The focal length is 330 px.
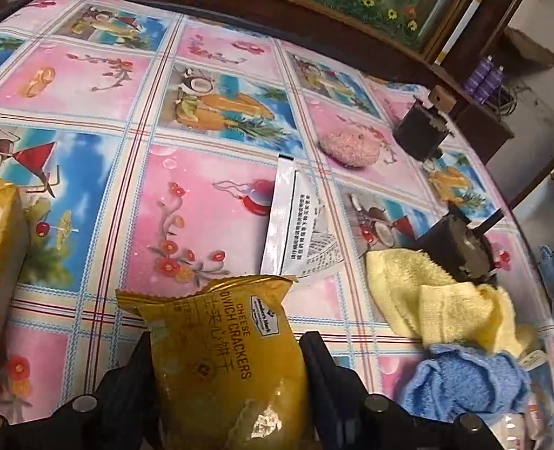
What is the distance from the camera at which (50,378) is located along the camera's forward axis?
11.0 centimetres

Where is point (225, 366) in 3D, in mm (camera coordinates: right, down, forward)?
(-15, 41, 91)

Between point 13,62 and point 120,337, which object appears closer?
point 120,337

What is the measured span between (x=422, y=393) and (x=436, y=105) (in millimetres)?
332

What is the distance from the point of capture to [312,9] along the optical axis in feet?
3.310

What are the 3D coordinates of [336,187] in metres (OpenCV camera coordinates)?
(0.051, -0.032, 0.277)

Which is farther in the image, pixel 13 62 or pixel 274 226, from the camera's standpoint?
pixel 13 62

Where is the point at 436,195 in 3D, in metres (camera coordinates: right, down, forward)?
(0.192, -0.038, 0.365)

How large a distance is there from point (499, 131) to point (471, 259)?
5.118 feet

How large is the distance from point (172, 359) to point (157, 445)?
0.206 feet

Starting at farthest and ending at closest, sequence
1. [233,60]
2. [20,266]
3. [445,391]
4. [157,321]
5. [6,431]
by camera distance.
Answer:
[233,60] → [445,391] → [20,266] → [157,321] → [6,431]

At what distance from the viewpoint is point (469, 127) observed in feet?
4.292

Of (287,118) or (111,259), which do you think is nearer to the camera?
(111,259)

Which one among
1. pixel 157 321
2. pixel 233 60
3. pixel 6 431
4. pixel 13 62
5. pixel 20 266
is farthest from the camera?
pixel 233 60

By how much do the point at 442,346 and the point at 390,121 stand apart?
348 millimetres

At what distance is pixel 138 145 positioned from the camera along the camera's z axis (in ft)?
0.718

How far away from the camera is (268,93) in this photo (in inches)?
13.46

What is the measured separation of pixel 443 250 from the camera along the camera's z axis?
0.670ft

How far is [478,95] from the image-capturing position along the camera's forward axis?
1228 millimetres

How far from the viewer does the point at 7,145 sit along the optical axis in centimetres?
17.1

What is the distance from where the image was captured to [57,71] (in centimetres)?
23.8

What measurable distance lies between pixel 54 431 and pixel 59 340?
88 millimetres

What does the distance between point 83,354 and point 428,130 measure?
40.6 cm
